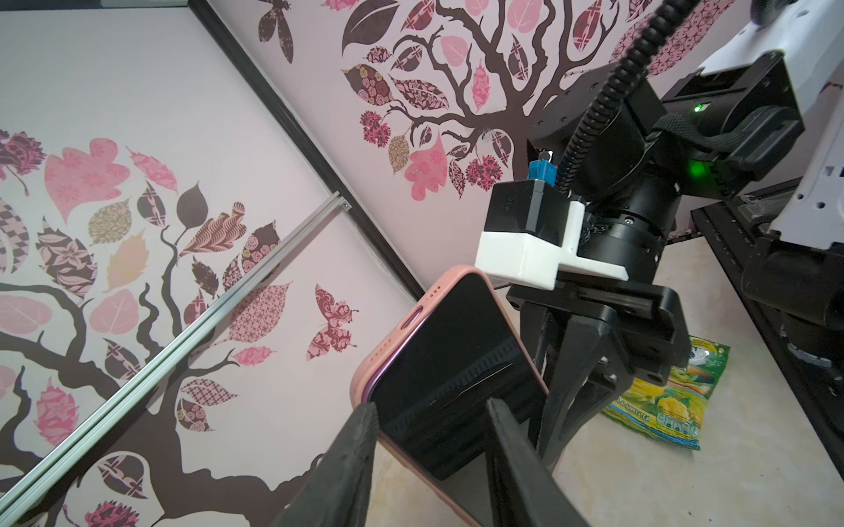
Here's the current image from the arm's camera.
what sideways move puts the gripper in line with the dark-screened phone at [449, 365]?
Answer: Right 1.1 centimeters.
